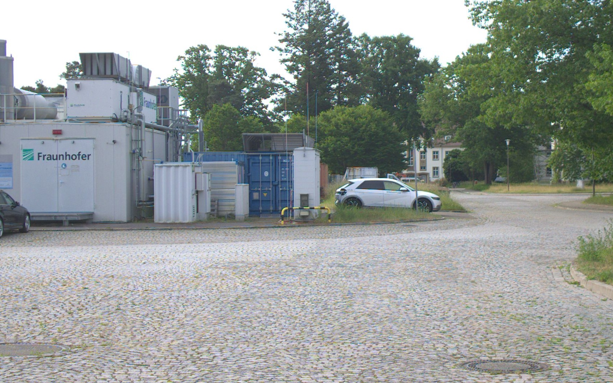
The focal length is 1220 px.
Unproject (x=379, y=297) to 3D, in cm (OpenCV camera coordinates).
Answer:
(98, 142, 1649)

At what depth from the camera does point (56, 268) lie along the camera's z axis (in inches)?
818

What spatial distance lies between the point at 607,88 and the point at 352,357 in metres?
46.3

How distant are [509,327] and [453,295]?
13.2 ft

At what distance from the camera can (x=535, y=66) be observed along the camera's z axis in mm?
63655

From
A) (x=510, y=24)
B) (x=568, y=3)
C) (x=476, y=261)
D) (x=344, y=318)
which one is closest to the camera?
(x=344, y=318)

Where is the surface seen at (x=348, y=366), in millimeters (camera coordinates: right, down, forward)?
(360, 1468, 10334)

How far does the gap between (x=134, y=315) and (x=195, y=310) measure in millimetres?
819

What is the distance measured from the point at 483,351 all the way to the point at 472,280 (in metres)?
9.05

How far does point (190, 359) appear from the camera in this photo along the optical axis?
10.6 metres

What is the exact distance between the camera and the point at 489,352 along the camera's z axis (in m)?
11.3

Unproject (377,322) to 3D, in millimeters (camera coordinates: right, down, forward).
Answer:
(789, 1438, 13525)

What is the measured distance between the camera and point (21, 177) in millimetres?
43010

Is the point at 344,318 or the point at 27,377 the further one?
the point at 344,318

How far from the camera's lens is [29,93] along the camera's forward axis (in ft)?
141

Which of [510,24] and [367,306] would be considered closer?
[367,306]

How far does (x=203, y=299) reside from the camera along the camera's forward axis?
1605cm

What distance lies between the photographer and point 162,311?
568 inches

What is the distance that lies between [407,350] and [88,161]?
32667 mm

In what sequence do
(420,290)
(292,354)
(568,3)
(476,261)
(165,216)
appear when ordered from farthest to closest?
(568,3) → (165,216) → (476,261) → (420,290) → (292,354)

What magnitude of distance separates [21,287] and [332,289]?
14.5ft

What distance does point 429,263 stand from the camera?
77.0 feet

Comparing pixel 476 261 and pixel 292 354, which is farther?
pixel 476 261
